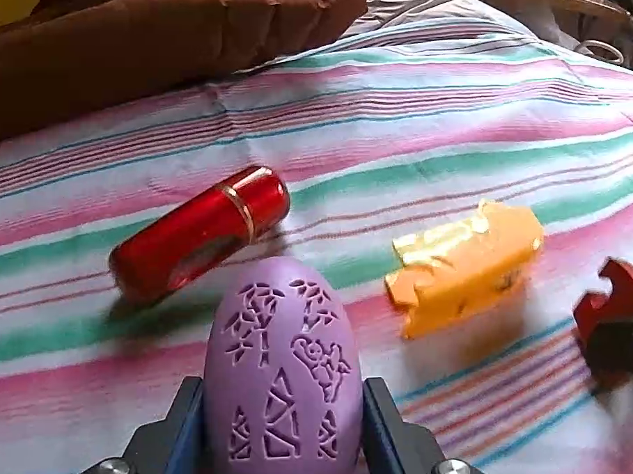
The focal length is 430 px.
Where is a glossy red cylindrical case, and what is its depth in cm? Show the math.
Position in the image: (200, 234)
Edges: (181, 204), (219, 264)
Size in pixels = sqrt((219 - 181)^2 + (264 - 204)^2) = 71 px
Physical size ≈ 2.5 cm
Distance = focal length * physical size / size in pixels = 430 * 2.5 / 71 = 15.1 cm
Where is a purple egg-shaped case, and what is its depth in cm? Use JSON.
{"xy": [280, 379], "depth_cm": 9.9}
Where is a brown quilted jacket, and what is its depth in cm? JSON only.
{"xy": [124, 19], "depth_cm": 21.1}
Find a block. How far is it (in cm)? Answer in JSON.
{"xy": [615, 307], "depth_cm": 12.1}
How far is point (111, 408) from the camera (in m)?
0.122
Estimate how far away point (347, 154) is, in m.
0.208
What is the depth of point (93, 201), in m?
0.186
